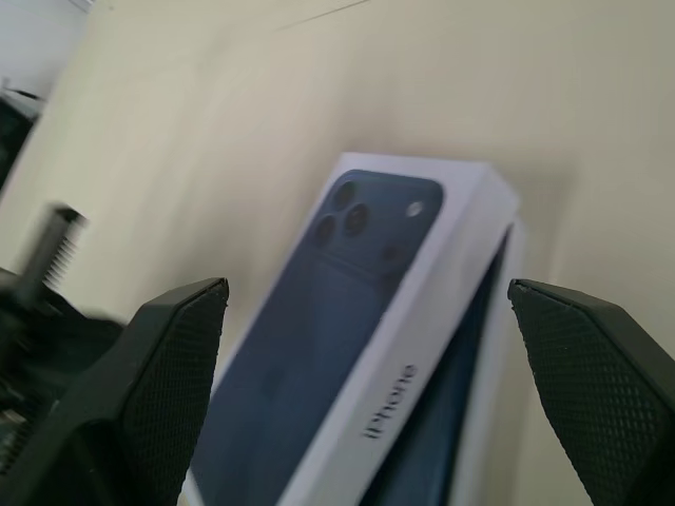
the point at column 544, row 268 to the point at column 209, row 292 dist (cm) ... 11.5
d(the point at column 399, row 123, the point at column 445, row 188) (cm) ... 8.6
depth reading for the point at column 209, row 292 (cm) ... 8.8
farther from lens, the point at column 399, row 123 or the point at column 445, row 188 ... point at column 399, row 123
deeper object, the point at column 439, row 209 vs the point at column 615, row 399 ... point at column 439, row 209
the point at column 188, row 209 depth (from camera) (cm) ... 32.7
